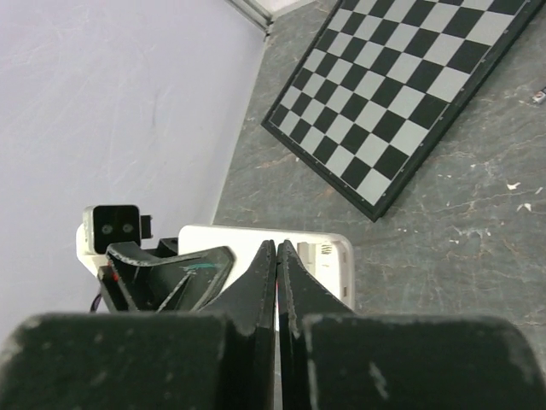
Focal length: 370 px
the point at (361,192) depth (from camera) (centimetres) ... 46.0
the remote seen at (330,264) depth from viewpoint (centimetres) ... 17.7
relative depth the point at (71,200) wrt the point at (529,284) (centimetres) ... 30.1
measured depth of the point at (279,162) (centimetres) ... 62.5
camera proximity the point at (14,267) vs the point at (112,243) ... point at (112,243)
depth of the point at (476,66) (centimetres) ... 39.6
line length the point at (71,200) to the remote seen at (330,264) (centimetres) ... 57.8
